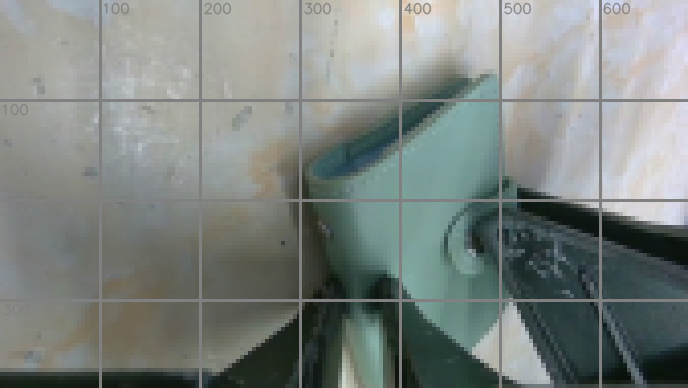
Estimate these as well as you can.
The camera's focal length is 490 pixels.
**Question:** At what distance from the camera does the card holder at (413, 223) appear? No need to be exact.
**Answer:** 15 centimetres.

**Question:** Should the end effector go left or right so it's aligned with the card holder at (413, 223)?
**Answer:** Right.

